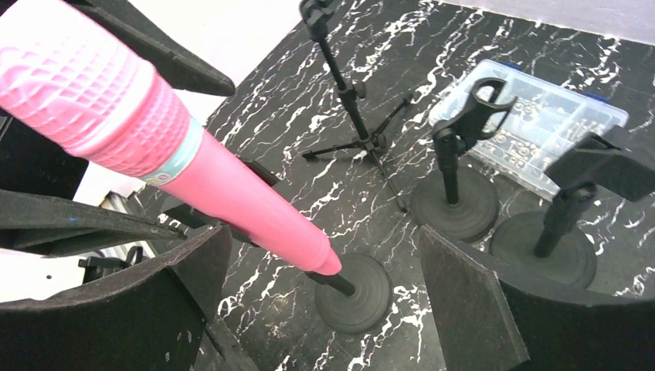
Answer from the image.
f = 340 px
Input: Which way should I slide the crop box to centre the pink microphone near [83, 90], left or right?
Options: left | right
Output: left
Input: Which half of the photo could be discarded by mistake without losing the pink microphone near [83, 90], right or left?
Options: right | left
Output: right
